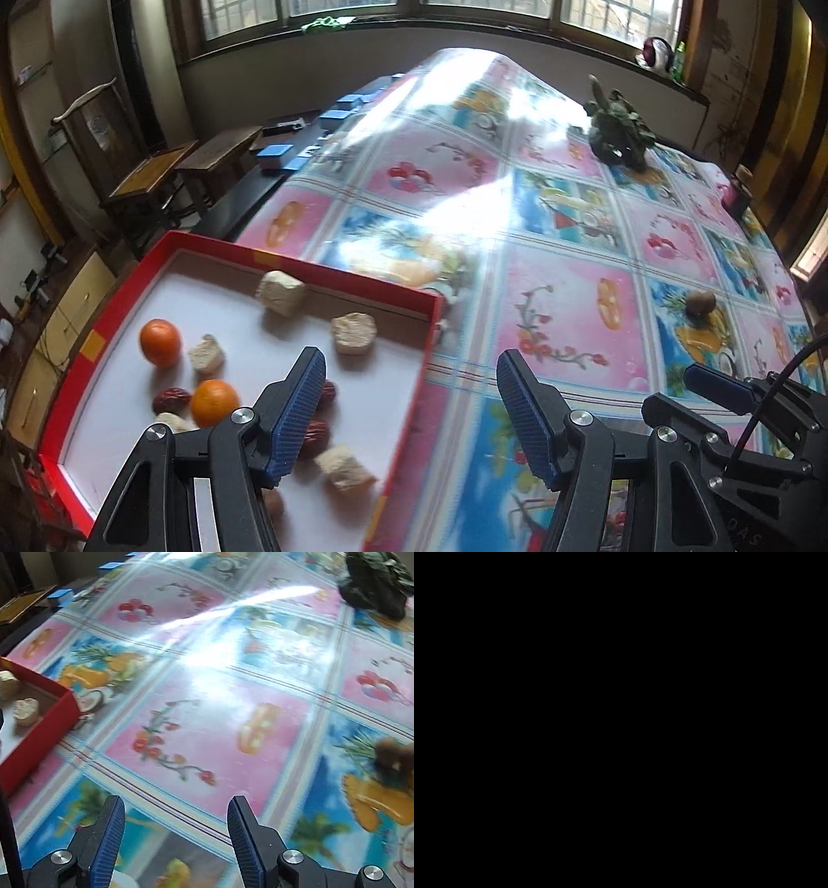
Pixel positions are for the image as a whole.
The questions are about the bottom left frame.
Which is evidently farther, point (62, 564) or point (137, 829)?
point (62, 564)

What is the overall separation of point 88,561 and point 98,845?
1.952m

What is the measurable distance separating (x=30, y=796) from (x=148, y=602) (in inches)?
10.83

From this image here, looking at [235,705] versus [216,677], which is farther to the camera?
[216,677]

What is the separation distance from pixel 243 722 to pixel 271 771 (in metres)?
0.047

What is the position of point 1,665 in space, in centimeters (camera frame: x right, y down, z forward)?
(-24.6, -7.2, 26.8)

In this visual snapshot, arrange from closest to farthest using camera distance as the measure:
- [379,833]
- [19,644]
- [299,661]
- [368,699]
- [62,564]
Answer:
[379,833] < [368,699] < [299,661] < [19,644] < [62,564]

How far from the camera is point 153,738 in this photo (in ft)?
0.699

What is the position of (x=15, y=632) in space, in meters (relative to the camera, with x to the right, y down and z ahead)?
(-0.310, -0.151, 0.367)

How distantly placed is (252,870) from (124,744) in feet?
0.514

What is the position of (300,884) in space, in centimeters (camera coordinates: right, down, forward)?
(2.8, 4.5, 6.5)

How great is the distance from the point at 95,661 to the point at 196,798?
198 millimetres

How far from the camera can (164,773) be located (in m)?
0.192

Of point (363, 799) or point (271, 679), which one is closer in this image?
point (363, 799)

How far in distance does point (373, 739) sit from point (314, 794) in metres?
0.077

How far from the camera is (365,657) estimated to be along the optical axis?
0.881 ft

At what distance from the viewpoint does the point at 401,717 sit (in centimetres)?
21.3

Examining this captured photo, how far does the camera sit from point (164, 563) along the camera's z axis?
1.210 ft

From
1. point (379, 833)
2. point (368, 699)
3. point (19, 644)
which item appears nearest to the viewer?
point (379, 833)

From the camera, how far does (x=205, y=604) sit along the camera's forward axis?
0.346 metres

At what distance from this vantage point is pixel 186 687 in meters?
0.248

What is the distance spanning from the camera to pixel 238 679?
25.1 cm

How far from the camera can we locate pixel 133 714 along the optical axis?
23.1 cm
